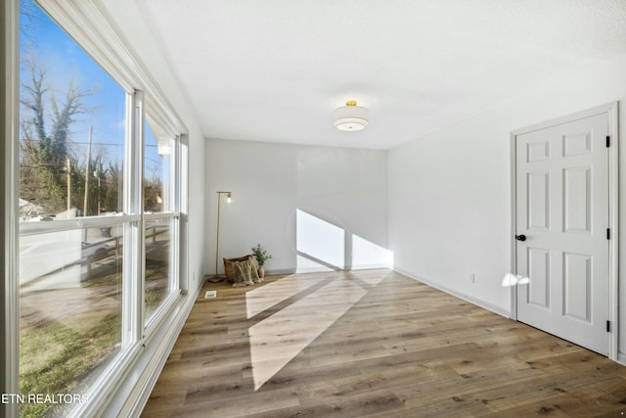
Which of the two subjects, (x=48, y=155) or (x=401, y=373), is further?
(x=401, y=373)

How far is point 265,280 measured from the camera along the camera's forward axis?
4582mm

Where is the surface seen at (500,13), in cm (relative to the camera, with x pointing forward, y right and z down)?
(171, 121, -126)

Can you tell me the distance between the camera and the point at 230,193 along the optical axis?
462 centimetres

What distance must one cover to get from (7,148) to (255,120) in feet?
10.4

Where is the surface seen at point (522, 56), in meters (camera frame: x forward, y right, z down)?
(2.20, 1.74, -1.27)

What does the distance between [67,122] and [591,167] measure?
372 cm

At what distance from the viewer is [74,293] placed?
126 centimetres

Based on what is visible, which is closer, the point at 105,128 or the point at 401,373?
the point at 105,128

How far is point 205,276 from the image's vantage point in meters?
4.62

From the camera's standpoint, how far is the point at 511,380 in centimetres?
194

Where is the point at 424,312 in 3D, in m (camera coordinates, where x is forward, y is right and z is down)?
(3.19, 1.35, 1.25)

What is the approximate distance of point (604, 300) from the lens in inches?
88.7

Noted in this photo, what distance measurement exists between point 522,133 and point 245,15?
302 centimetres

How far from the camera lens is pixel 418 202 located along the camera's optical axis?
4.64m

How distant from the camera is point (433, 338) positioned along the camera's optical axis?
8.41 ft

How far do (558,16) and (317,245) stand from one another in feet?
13.9

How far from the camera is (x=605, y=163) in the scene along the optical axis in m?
2.24

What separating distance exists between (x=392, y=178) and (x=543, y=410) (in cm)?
417

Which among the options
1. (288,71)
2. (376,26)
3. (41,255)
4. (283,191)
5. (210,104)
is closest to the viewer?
(41,255)

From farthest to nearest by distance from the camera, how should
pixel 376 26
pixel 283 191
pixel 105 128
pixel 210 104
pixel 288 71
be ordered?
pixel 283 191, pixel 210 104, pixel 288 71, pixel 376 26, pixel 105 128

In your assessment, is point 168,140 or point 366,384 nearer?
point 366,384

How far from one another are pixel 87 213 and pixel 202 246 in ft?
10.7
